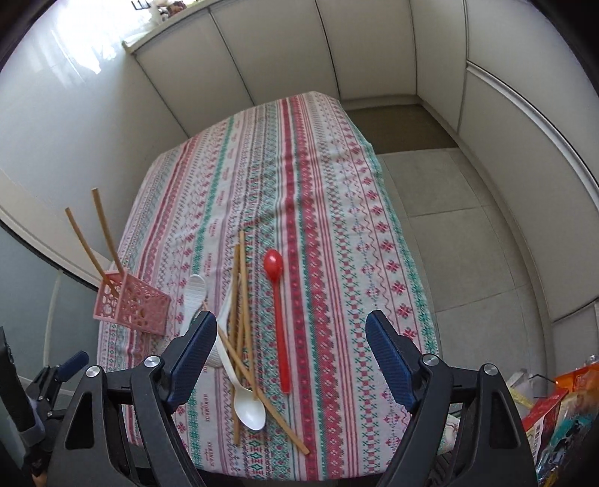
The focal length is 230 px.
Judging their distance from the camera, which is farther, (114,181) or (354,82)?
(354,82)

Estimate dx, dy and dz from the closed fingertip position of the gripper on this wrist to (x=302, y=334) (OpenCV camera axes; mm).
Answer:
(11, 59, 130)

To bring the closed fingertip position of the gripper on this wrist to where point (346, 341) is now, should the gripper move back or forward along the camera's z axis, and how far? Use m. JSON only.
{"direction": "forward", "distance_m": 0.112}

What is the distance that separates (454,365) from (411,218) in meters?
0.441

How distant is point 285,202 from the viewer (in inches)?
13.72

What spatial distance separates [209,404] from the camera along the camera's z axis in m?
0.241

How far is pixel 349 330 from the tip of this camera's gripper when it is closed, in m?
0.143

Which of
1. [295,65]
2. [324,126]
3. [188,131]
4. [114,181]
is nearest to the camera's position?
[324,126]

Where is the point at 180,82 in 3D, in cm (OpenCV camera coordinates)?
(-51.9, -78.4, 74.8)

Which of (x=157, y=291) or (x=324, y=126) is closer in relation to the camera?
(x=157, y=291)

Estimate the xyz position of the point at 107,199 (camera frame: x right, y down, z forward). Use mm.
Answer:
(-599, -171, 548)

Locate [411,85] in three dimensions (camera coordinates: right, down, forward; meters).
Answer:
(0.577, -0.809, 0.782)

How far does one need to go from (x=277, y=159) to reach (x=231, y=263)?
222mm

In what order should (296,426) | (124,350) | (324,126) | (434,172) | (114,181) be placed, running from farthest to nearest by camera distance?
(434,172) → (114,181) → (324,126) → (124,350) → (296,426)

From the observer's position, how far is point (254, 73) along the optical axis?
0.771 meters

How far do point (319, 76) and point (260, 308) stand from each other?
100.6 centimetres

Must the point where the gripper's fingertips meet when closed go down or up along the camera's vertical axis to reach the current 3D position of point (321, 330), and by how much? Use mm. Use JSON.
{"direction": "down", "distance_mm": 54}

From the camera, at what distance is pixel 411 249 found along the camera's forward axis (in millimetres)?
586

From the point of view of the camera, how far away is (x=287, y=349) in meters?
0.254

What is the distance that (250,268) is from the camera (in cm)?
32.0

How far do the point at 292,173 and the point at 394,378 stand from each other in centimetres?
37.3

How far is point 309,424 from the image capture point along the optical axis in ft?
0.673

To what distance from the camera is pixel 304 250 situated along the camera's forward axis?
0.309 metres

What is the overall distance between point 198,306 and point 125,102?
0.900 m

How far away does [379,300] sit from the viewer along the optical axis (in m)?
0.251

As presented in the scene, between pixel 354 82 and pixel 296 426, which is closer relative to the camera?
pixel 296 426

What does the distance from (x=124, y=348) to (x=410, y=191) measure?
873 millimetres
